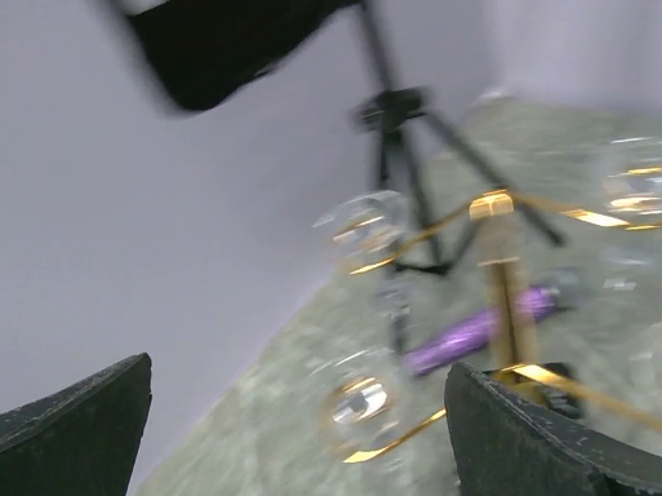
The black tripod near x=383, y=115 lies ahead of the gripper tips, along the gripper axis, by 38.7 centimeters.
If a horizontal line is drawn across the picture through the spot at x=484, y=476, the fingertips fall above it.
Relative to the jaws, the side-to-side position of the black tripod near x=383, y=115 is 6.7 centimeters right.
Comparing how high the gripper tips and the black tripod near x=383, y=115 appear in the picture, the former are lower.
